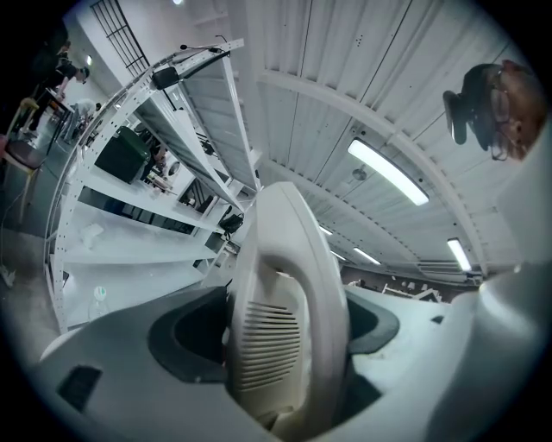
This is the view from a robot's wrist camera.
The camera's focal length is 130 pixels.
- How much is the distance from the surface at column 398, row 242 to the surface at column 384, row 230?
(1) 55 cm
(2) 29 cm
(3) 106 cm
- 1
- Given the surface at column 329, row 167 and the surface at column 398, row 242, return the one closer to the camera.
(1) the surface at column 398, row 242
(2) the surface at column 329, row 167
- 2
- How far does the surface at column 180, row 198 lie from the point of view of this shot?
(1) 331 cm
(2) 91 cm
(3) 631 cm
(4) 173 cm
- 1
- Under 200 cm from the camera, the surface at column 203, row 111?
(1) No
(2) Yes
- 2
- Which lies at a shorter distance from the camera: the surface at column 384, row 230 or the surface at column 362, row 183?
(1) the surface at column 362, row 183
(2) the surface at column 384, row 230
- 1
- Report the depth value at the surface at column 338, row 211.
(1) 514 cm
(2) 334 cm
- 2
